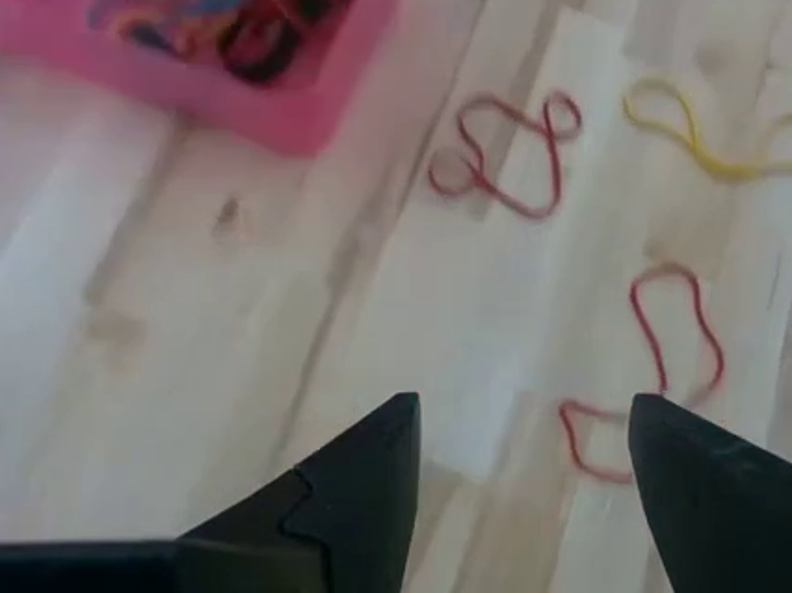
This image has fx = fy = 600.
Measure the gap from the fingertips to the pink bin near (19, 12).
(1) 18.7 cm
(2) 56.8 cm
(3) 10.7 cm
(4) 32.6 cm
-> (4) 32.6 cm
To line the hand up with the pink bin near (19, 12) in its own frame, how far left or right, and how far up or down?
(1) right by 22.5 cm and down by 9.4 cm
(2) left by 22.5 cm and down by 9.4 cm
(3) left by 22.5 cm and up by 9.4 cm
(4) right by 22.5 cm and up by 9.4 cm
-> (3) left by 22.5 cm and up by 9.4 cm
